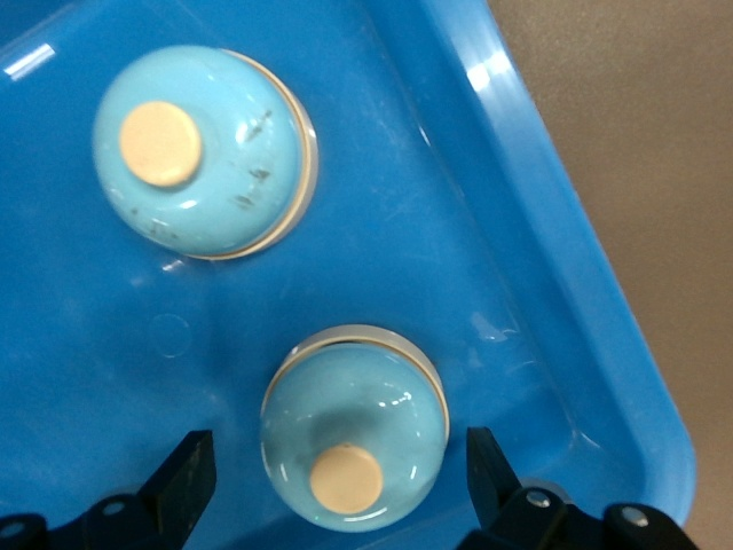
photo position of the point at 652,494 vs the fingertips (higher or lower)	lower
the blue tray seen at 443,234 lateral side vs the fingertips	right
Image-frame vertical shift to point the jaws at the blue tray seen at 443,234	up
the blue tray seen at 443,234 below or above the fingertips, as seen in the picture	above
